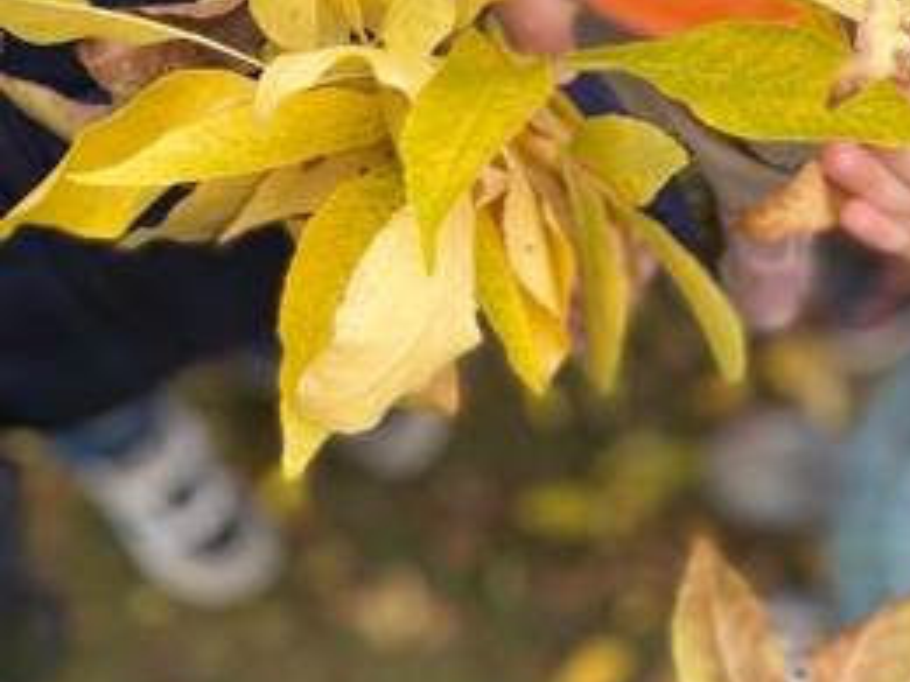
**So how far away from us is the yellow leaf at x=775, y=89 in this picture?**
65.2 cm

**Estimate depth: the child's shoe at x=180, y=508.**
123.3 cm

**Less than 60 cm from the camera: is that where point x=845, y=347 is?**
Nope

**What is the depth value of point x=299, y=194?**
69.0 cm

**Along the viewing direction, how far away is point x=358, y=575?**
133.7 cm

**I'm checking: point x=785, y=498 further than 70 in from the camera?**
Nope

